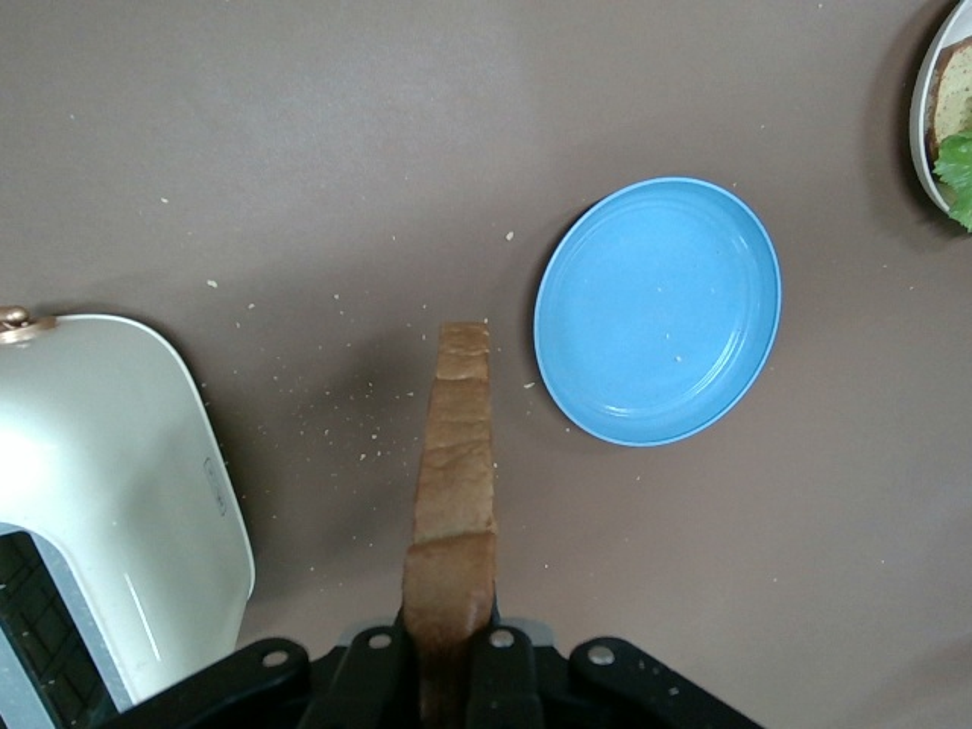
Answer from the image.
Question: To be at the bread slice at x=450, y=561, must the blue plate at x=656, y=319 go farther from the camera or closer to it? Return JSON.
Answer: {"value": "closer"}

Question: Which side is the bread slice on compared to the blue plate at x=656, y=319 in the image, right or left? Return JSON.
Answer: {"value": "left"}

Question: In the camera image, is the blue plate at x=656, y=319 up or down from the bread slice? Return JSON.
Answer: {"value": "up"}

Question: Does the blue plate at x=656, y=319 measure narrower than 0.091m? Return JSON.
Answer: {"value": false}

